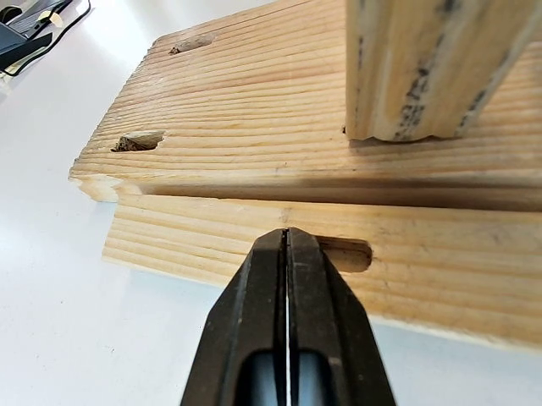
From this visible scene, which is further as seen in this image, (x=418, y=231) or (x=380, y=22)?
(x=418, y=231)

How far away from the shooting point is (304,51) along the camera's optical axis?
0.451 feet

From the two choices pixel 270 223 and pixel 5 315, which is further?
pixel 5 315

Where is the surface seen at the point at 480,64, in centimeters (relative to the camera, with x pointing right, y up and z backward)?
(5.6, 4.3, -7.0)

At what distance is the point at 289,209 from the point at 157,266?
0.225 feet

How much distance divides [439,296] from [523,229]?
3.3cm

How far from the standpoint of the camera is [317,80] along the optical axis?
0.124m

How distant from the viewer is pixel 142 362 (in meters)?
0.125

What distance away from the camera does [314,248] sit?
0.262ft

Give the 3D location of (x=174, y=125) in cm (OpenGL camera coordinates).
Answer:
(-6.0, 5.4, -14.9)

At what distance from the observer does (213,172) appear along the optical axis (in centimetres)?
12.1

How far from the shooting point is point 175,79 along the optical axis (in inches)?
6.84

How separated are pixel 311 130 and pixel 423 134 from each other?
4.3 cm

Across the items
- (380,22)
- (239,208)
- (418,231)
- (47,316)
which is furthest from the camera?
(47,316)

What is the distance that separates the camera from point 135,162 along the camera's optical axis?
0.144 meters

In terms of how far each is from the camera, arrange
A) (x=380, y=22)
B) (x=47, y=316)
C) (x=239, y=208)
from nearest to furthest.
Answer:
1. (x=380, y=22)
2. (x=239, y=208)
3. (x=47, y=316)

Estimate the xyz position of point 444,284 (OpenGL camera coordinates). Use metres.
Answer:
(0.050, -0.020, -0.078)

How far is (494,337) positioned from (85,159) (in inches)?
8.57

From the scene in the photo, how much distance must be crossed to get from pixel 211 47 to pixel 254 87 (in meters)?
0.067

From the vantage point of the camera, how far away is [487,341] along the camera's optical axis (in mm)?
70

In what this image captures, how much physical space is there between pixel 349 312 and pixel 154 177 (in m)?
0.119

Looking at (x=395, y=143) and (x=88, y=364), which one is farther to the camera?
(x=88, y=364)

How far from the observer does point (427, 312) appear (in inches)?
3.00
